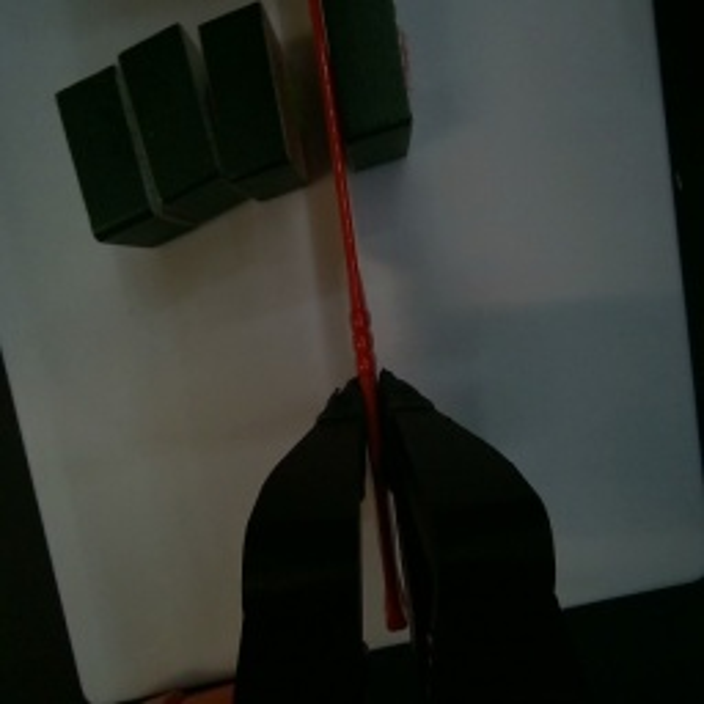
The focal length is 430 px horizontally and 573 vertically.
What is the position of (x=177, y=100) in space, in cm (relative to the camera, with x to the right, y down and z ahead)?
(-5.2, -5.6, 12.7)

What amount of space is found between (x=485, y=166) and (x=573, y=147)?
0.03m

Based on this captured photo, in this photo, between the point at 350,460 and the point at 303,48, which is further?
the point at 303,48

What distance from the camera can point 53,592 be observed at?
0.19m

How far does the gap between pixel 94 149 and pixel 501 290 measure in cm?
14.3

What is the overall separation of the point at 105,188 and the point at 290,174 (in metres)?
0.06

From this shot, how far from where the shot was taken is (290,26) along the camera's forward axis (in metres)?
0.16

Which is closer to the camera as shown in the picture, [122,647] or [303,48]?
[303,48]

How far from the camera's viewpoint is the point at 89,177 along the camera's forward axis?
0.13 meters

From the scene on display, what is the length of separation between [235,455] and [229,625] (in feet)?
0.19

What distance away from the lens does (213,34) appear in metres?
0.12

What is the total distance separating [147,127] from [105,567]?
0.14 metres

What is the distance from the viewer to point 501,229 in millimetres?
163

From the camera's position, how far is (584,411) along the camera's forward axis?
169mm

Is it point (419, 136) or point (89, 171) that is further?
point (419, 136)

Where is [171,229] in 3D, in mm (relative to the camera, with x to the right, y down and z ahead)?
(-67, -34, 156)

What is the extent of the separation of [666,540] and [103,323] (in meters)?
0.24

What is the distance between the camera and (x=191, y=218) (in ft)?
0.51

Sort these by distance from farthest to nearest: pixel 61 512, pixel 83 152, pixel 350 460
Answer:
pixel 61 512
pixel 83 152
pixel 350 460

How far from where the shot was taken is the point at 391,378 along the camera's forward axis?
13.2 centimetres

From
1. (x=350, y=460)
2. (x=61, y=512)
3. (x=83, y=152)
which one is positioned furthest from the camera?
(x=61, y=512)

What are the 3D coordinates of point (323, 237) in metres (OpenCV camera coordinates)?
(-0.012, -0.034, 0.167)

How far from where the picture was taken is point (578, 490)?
17.3cm
